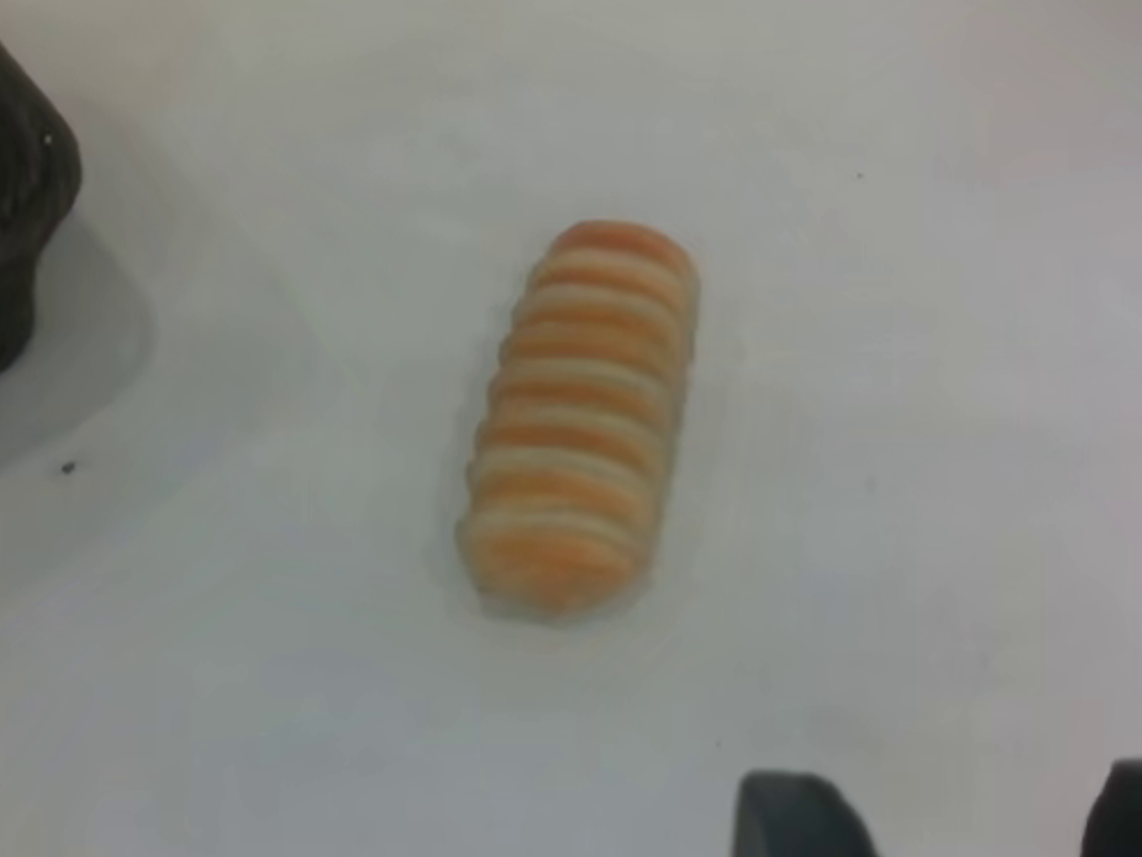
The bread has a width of sixty-three millimetres.
